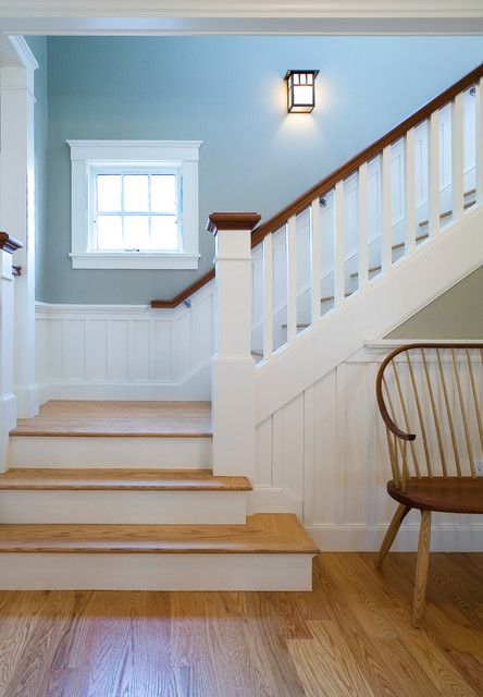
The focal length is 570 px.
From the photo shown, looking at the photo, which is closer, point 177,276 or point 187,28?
point 187,28

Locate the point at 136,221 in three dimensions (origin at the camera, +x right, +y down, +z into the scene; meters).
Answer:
(-0.73, -0.88, 3.98)

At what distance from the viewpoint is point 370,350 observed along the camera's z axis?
102 inches

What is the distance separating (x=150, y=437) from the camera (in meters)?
2.58

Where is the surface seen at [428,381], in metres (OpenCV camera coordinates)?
(0.81, 0.14, 2.48)

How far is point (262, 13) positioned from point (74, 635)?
2514mm

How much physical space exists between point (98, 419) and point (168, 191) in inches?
71.2

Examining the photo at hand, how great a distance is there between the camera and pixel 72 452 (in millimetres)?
2588

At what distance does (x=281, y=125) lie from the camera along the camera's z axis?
3.88 metres

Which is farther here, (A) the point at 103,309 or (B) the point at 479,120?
(A) the point at 103,309

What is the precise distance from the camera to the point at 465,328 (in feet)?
8.59

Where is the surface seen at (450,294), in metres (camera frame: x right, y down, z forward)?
(0.96, -0.25, 2.61)

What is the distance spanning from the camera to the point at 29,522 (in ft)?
7.78

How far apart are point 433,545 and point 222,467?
1.06 metres

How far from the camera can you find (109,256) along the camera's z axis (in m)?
3.83

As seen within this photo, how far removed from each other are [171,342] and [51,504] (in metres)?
1.66

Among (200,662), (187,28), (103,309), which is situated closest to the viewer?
(200,662)

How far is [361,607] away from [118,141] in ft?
10.4

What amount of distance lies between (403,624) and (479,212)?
1770mm

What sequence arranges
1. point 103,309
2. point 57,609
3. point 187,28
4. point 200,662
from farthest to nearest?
point 103,309, point 187,28, point 57,609, point 200,662

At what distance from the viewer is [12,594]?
213 cm

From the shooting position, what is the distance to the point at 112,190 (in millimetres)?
3963

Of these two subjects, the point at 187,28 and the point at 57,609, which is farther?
the point at 187,28
